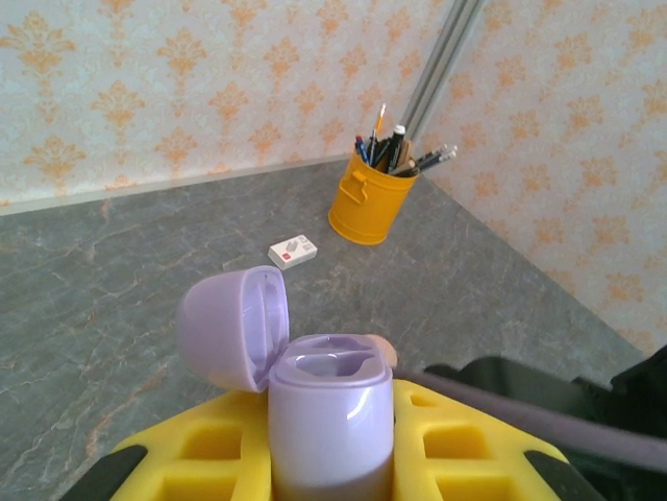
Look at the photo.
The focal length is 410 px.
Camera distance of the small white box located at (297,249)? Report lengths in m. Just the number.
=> 0.51
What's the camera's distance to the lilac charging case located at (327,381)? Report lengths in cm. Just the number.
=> 6
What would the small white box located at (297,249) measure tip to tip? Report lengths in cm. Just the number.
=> 6
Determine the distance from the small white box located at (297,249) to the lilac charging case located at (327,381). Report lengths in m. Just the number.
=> 0.45
